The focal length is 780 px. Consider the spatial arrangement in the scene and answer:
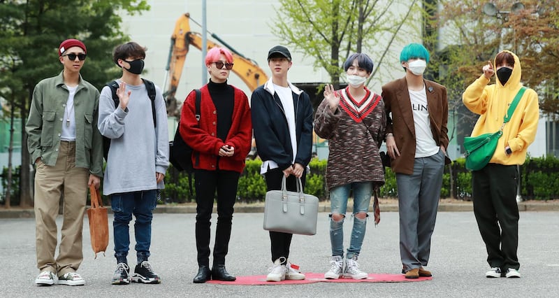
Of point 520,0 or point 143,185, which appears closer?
point 143,185

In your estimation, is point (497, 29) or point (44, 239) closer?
point (44, 239)

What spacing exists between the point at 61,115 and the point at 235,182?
159 cm

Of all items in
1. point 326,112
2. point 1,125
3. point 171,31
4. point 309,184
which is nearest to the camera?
point 326,112

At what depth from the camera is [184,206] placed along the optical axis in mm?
17719

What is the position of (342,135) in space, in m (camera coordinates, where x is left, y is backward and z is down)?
(-0.53, -6.60, -0.11)

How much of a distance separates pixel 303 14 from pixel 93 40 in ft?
21.2

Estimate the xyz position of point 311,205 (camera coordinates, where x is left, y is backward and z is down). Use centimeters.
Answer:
(-26, -646, 46)

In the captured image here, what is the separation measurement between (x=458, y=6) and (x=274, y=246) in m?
16.4

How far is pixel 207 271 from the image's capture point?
6.64 metres

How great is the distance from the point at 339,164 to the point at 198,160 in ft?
3.90

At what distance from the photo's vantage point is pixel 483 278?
6758 mm

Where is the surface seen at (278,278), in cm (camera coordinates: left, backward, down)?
(1, -656, 108)

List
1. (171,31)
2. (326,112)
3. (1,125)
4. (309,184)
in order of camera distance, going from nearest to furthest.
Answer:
(326,112)
(309,184)
(1,125)
(171,31)

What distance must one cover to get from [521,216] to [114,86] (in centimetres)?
1064

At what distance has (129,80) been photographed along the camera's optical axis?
6668 mm

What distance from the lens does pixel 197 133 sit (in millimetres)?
6480

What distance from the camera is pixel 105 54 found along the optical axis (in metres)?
18.0

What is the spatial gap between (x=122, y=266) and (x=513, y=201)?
3.42 meters

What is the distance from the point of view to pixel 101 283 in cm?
672

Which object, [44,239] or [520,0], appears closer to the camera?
[44,239]

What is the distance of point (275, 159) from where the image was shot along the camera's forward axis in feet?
21.1

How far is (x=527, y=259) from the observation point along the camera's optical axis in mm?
8273
